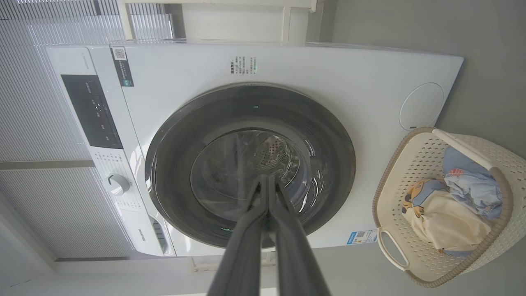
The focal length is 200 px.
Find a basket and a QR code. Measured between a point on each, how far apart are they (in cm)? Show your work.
Basket: pixel (432, 267), depth ≈ 42.0 cm
QR code: pixel (119, 52), depth ≈ 34.2 cm
Difference across the image ≈ 73.9 cm
Depth difference = 42.0 - 34.2 = 7.8 cm
Distance = sqrt(difference across the image^2 + depth difference^2) = sqrt(73.9^2 + 7.8^2) = 74.3 cm
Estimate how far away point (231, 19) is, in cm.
110.2
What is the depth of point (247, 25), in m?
1.12
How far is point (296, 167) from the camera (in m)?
0.54
